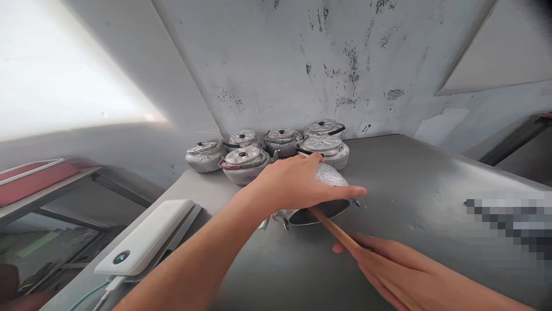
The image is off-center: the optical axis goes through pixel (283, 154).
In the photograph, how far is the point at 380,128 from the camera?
599mm

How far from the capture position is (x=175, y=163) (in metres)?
0.740

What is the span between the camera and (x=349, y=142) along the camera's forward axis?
544 millimetres

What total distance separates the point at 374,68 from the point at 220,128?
612mm

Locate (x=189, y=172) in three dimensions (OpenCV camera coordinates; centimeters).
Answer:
(-34.8, 8.7, 50.3)

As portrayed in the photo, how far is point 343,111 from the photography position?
21.16 inches

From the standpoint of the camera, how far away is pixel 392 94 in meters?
0.491

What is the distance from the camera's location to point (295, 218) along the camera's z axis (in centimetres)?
27.8

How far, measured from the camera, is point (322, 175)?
8.20 inches

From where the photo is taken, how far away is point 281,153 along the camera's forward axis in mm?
482

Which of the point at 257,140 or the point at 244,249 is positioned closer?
the point at 244,249

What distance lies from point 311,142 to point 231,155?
0.236 metres

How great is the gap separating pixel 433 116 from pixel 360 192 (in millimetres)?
707

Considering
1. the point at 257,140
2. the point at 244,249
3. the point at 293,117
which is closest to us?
the point at 244,249

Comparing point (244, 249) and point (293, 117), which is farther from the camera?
point (293, 117)

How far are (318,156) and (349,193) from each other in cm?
8.7

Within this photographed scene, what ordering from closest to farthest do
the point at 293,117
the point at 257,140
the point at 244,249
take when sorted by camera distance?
the point at 244,249, the point at 257,140, the point at 293,117

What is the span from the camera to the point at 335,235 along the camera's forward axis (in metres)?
0.202

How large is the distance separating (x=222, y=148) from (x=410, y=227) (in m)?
0.548

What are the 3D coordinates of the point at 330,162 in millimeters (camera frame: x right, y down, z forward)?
(120, 28, 349)

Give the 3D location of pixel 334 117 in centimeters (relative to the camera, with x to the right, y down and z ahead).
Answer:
(20.5, -19.8, 54.9)

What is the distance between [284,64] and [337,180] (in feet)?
1.573
